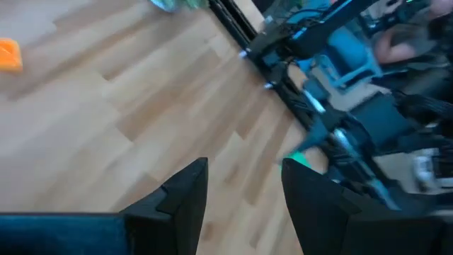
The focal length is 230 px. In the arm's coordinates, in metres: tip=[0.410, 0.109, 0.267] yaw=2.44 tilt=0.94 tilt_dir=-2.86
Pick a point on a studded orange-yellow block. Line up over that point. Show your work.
Studded orange-yellow block: at (11, 52)
Spot straight below the gripper: (112, 205)
Offset right in the picture ≈ -0.151 m
Offset up in the picture ≈ 0.171 m
Picture right, in the arm's axes = (cos(yaw), sin(yaw)) = (cos(2.44), sin(2.44)) = (-0.764, 0.645)
Picture up, in the arm's axes = (-sin(yaw), cos(yaw)) = (-0.645, -0.764)
Move = offset right · picture right + offset up · picture up = -0.151 · (-0.764, 0.645) + 0.171 · (-0.645, -0.764) = (0.005, -0.228) m
Target = tip + move = (0.410, 0.109) + (0.005, -0.228) = (0.415, -0.119) m
Length of the move = √(0.005² + (-0.228)²) = 0.228 m
Lined up before the move (within 0.02 m)? 0.228 ≥ 0.02, so no
